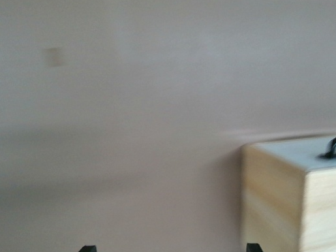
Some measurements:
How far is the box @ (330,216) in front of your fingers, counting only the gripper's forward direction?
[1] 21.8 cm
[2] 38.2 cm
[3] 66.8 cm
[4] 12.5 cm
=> 1
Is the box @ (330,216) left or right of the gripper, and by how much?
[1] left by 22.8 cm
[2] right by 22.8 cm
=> 2
